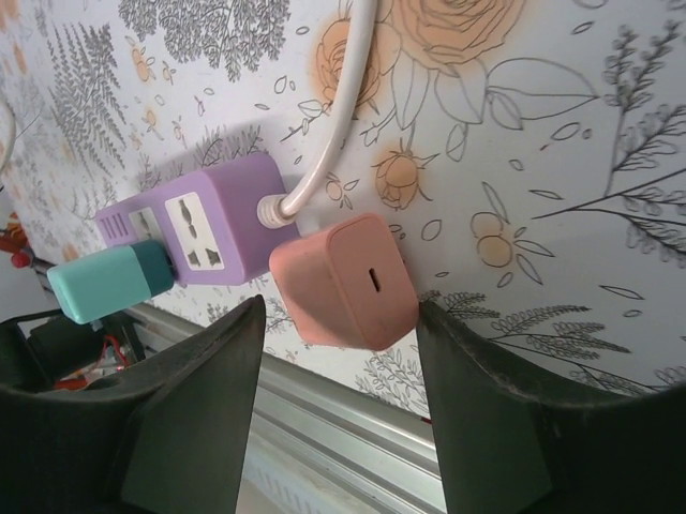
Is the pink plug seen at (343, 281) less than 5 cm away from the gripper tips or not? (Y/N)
Y

